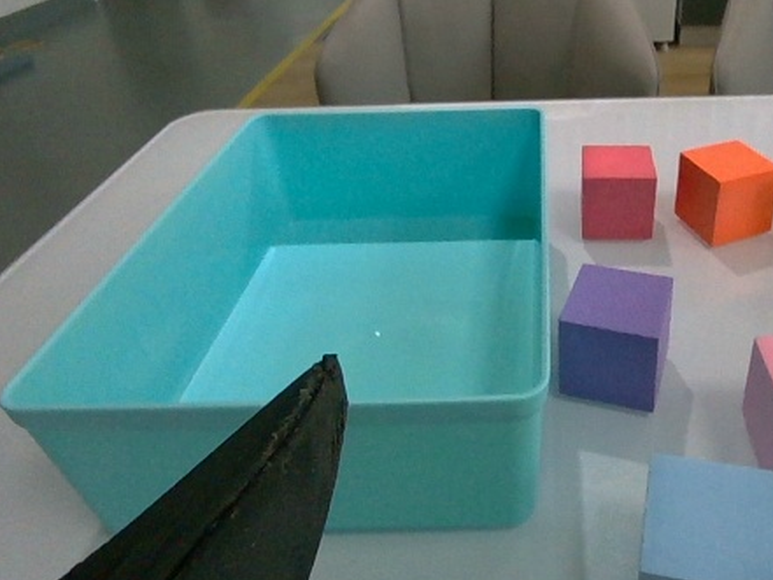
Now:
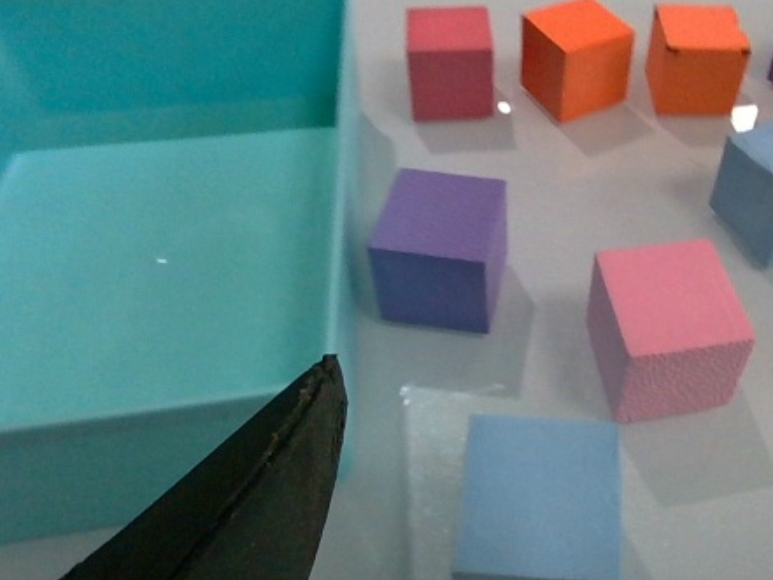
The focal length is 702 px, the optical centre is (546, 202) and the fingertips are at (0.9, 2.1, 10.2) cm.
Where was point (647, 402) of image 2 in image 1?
out of view
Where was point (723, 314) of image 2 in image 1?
out of view
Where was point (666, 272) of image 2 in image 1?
out of view
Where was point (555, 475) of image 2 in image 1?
[728, 507]
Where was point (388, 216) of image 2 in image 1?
[574, 298]
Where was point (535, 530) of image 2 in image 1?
[712, 548]
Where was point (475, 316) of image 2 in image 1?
[645, 391]
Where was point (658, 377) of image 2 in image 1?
out of view
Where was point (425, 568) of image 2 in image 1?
out of view
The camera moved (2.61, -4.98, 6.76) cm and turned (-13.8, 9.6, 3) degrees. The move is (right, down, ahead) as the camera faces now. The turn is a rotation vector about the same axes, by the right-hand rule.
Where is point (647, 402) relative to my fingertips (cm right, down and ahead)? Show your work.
In image 1: out of view, so can't triangulate
Estimated depth ≈ 32.7 cm
Right of the camera = (x − centre x) × depth ÷ focal length = (647 − 546) × 32.7 ÷ 702 = 4.7 cm
Down from the camera = (y − centre y) × depth ÷ focal length = (402 − 202) × 32.7 ÷ 702 = 9.3 cm
From the fingertips = (right, down, depth) − fingertips = (4.7, 9.3, 32.7) − (0.9, 2.1, 10.2) = (3.8, 7.2, 22.5) cm
Between the fingers? no
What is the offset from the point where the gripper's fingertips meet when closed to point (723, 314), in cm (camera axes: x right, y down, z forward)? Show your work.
In image 1: out of view, so can't triangulate
Estimated depth ≈ 31.3 cm
Right of the camera = (x − centre x) × depth ÷ focal length = (723 − 546) × 31.3 ÷ 702 = 7.9 cm
Down from the camera = (y − centre y) × depth ÷ focal length = (314 − 202) × 31.3 ÷ 702 = 5.0 cm
From the fingertips = (right, down, depth) − fingertips = (7.9, 5.0, 31.3) − (0.9, 2.1, 10.2) = (7.0, 2.9, 21.1) cm
Between the fingers? no
